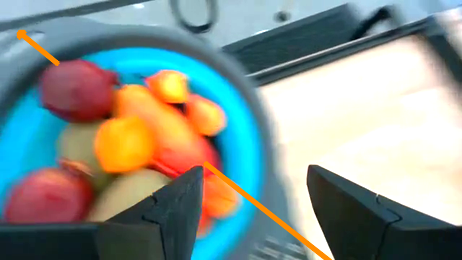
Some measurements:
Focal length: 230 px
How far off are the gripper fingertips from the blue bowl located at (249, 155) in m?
0.081

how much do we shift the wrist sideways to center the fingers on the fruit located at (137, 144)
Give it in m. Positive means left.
0.075

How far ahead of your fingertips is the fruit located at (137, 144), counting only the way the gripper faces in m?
0.050

